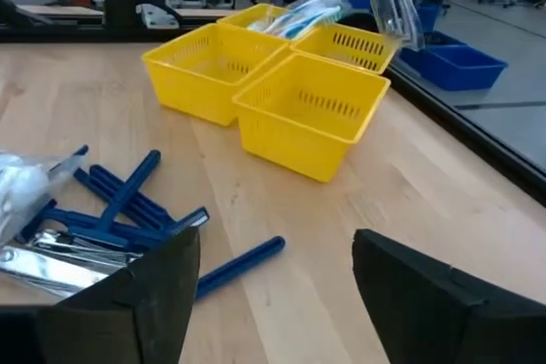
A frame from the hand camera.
Q1. how far to the silvery packet at pixel (x=46, y=259) from the fingertips
1) 27.5 centimetres
2) 17.1 centimetres
A1. 2) 17.1 centimetres

